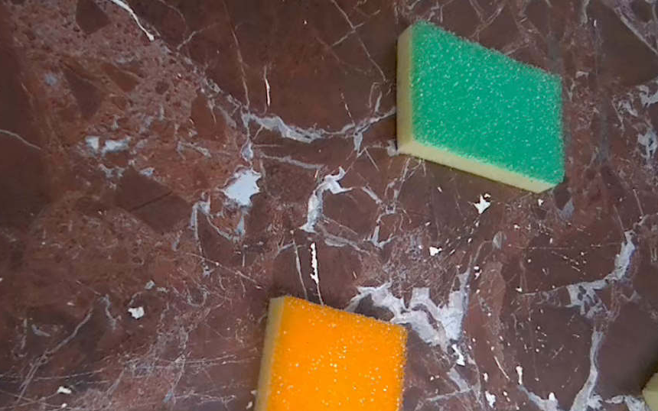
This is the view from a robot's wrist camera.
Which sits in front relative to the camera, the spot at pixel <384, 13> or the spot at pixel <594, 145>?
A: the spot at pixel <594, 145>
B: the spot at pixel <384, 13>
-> B
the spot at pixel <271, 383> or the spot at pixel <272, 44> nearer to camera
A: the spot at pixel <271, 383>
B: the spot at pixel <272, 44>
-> A
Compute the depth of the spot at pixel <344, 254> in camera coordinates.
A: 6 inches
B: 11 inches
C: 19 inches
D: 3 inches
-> B
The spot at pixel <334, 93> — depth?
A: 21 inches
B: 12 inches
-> B
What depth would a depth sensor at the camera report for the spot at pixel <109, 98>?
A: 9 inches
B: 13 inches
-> A
